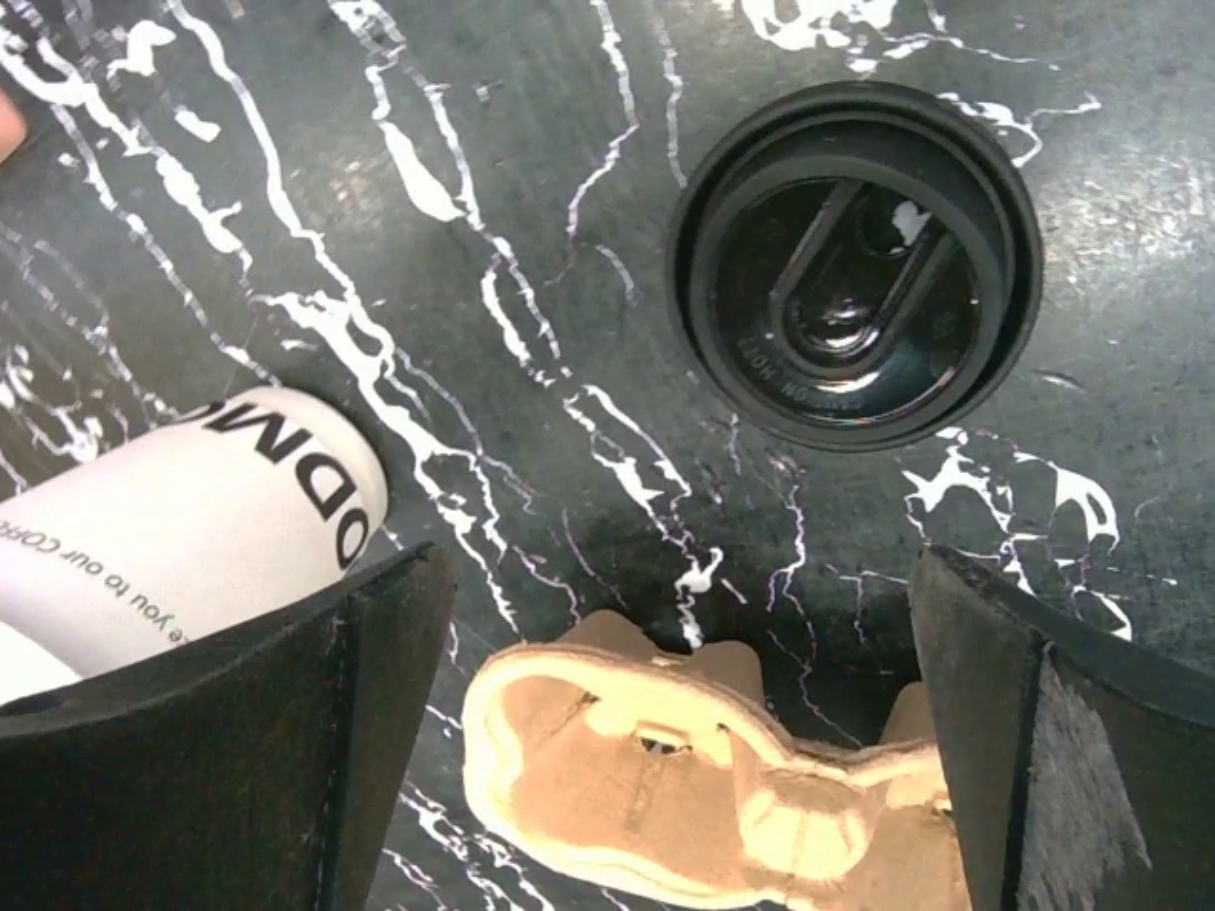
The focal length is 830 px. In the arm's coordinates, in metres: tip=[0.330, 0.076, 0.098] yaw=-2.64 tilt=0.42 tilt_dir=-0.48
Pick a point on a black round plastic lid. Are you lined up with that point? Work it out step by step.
Black round plastic lid: at (855, 255)
Where the gripper would land: (747, 406)
Offset right in the picture ~ 0.023 m
Offset up in the picture ~ 0.038 m
Picture right, in the arm's axes = (cos(yaw), sin(yaw)) = (cos(-2.64), sin(-2.64)) = (-0.877, -0.481)
Picture up, in the arm's axes = (-sin(yaw), cos(yaw)) = (0.481, -0.877)
Move = offset right * picture right + offset up * picture up = 0.023 * (-0.877, -0.481) + 0.038 * (0.481, -0.877) = (-0.002, -0.044) m
Goal = tip + move = (0.330, 0.076) + (-0.002, -0.044) = (0.328, 0.032) m
Distance to move = sqrt((-0.002)**2 + (-0.044)**2) = 0.044 m
Lined up (within 0.02 m)? 0.044 >= 0.02, so no
